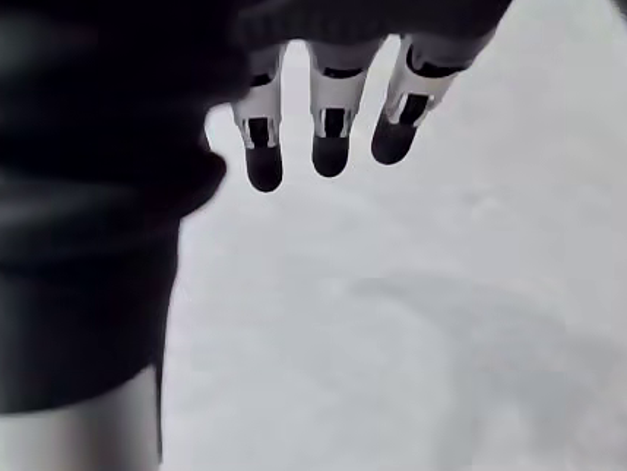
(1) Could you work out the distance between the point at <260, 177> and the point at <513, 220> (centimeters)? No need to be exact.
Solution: Around 30 centimeters, point to point.
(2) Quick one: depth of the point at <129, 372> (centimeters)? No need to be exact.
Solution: Depth: 6 centimeters.
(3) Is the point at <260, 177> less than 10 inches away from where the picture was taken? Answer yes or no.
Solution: yes
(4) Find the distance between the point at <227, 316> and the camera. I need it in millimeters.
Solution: Around 242 millimeters.
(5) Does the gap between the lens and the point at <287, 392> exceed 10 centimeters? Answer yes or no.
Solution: yes
